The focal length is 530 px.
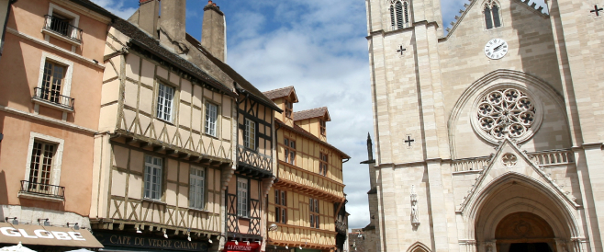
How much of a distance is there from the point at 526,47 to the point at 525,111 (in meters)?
3.06

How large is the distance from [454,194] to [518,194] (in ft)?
8.57

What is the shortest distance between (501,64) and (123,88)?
60.7 feet

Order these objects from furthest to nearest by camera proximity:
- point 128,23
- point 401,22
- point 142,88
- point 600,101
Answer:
point 401,22 → point 600,101 → point 128,23 → point 142,88

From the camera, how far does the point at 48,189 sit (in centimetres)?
1247

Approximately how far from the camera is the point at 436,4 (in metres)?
27.3

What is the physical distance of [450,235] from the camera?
76.8ft

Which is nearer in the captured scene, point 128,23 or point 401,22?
point 128,23

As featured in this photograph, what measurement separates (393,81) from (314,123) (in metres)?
4.75

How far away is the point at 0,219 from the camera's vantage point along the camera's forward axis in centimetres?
1117

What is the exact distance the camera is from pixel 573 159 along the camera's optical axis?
22.8m

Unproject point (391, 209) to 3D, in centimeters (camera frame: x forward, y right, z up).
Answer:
(2486, 399, -378)

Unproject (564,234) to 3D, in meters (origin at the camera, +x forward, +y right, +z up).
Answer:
(23.15, 10.70, -4.47)

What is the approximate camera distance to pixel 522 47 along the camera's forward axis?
2567 centimetres

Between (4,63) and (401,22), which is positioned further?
(401,22)

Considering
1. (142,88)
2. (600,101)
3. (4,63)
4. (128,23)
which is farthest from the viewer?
(600,101)

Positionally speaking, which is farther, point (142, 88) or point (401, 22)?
point (401, 22)

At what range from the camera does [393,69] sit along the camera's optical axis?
2668cm

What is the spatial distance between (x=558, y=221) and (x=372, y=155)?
41.9ft

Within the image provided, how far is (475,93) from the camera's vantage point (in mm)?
26098

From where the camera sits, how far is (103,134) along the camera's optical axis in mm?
13824

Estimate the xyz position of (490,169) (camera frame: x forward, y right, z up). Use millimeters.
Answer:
(23456, 7905, -1835)

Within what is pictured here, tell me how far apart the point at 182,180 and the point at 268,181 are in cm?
540
